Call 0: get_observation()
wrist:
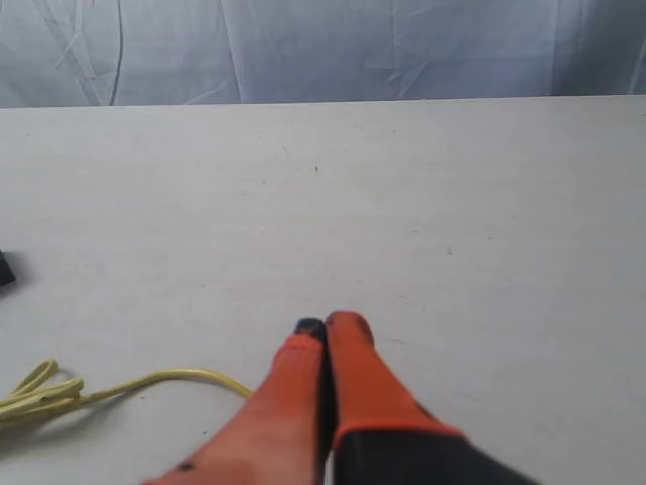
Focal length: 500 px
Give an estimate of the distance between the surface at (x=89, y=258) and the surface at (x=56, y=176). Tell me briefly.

188 millimeters

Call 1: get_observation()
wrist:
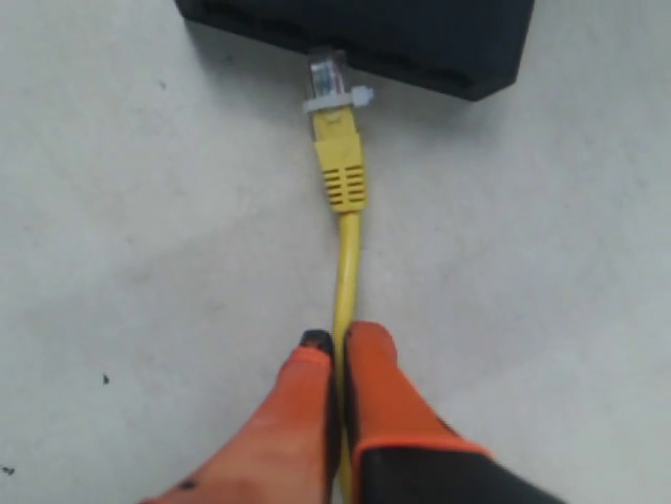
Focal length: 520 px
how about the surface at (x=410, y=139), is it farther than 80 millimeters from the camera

yep

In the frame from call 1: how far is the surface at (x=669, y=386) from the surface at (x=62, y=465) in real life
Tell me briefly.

Best guess: 176 millimeters.

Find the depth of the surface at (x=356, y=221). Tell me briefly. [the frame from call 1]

About 127 millimeters.

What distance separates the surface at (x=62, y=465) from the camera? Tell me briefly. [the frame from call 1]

Somewhere near 135 millimeters.

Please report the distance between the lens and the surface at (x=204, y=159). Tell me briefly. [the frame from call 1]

Approximately 138 millimeters.

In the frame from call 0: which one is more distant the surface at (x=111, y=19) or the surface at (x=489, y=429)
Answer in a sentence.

The surface at (x=111, y=19) is the more distant one.

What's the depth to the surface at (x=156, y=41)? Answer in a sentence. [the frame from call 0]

I'd estimate 825 millimeters.

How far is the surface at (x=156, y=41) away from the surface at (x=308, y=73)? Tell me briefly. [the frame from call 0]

257 millimeters

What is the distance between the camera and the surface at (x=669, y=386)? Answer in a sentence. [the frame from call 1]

The surface at (x=669, y=386) sits about 161 millimeters away.

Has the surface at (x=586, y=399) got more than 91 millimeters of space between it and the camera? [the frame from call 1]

yep

